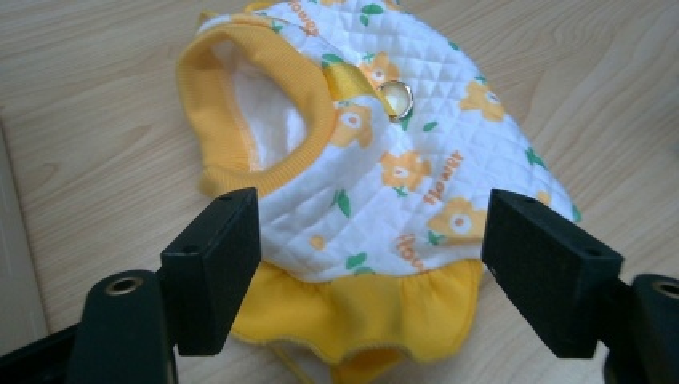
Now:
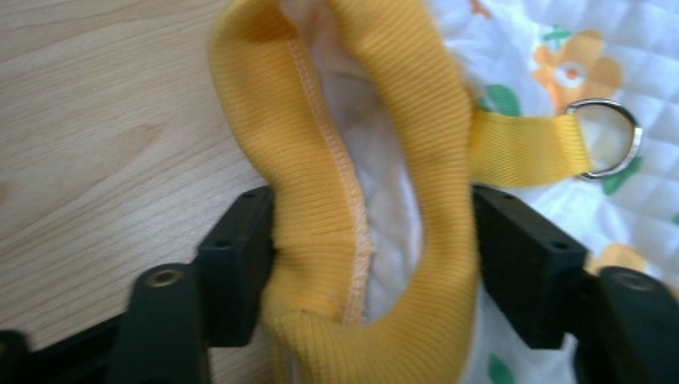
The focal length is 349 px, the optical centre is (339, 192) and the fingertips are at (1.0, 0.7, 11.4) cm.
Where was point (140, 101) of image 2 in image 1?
[136, 115]
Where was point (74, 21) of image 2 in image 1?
[95, 79]
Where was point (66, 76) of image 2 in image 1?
[91, 106]
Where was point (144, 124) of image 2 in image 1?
[139, 126]
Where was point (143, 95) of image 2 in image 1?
[138, 112]
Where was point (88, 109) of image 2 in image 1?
[105, 122]
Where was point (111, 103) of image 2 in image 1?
[119, 117]
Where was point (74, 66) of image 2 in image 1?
[96, 101]
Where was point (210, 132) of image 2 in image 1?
[178, 126]
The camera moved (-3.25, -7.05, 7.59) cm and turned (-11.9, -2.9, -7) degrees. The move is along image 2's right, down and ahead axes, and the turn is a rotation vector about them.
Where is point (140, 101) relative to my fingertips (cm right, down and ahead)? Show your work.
In image 1: (136, 115)
Lens distortion: small
Without the rotation = (136, 115) rotated by (11.9, 2.9, 7) degrees = (160, 12)
Disparity in y = 12 - 101 = -89 px
Pixels from centre = 12 - 192 = -180 px
Depth = (focal length * move down - pixels from centre * move ahead) / disparity = (349 * (-7.05) - (-180) * 7.59) / (-89) = (-2460.45 - (-1366.2)) / (-89) = -1094.25 / (-89) = 12.3 cm
Right of the camera = (x - centre x) * depth / focal length = (140 - 339) * 12.3 / 349 = -7.0 cm
Down from the camera = (y - centre y) * depth / focal length = (101 - 192) * 12.3 / 349 = -3.2 cm
From the fingertips = (right, down, depth) - fingertips = (-7.0, -3.2, 12.3) - (1.0, 0.7, 11.4) = (-8.0, -3.9, 0.9) cm
Would closing now pinch that exact spot? no
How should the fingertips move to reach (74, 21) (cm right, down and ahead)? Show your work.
In image 1: (95, 79)
Lens distortion: small
Without the rotation = (95, 79) rotated by (11.9, 2.9, 7) degrees = (118, -34)
Disparity in y = -34 - 21 = -55 px
Pixels from centre = -34 - 192 = -226 px
Depth = (focal length * move down - pixels from centre * move ahead) / disparity = (349 * (-7.05) - (-226) * 7.59) / (-55) = (-2460.45 - (-1715.34)) / (-55) = -745.11 / (-55) = 13.5 cm
Right of the camera ~ -10.4 cm
Down from the camera ~ -6.7 cm
From the fingertips = (right, down, depth) - fingertips = (-10.4, -6.7, 13.5) - (1.0, 0.7, 11.4) = (-11.4, -7.4, 2.1) cm
Would closing now pinch that exact spot? no
